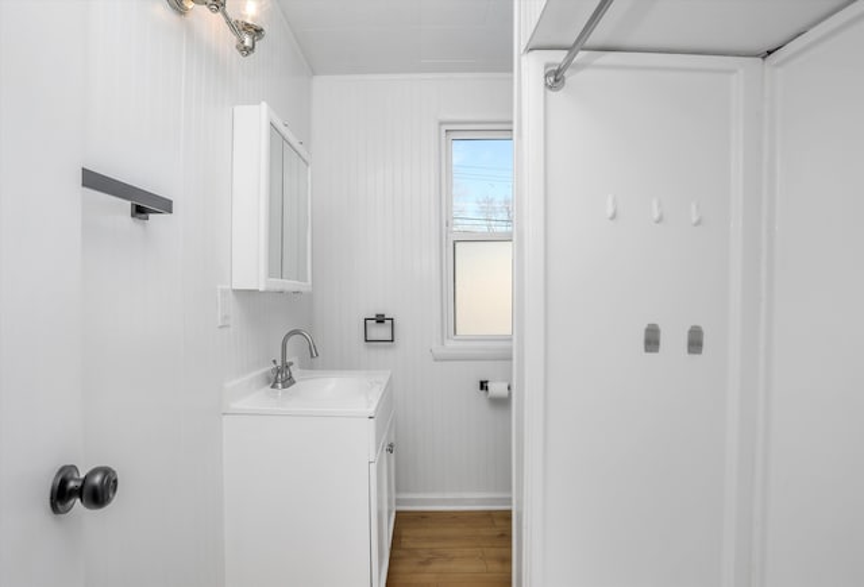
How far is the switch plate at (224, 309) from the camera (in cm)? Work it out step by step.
Opposite edges: (224, 286), (224, 328)
True span ≈ 14.1 cm
Span in pixels = 328 − 286 = 42 px
Focal length ≈ 400 px
Distance = focal length × true span ÷ span in pixels = 400 × 14.1 ÷ 42 = 134.3 cm
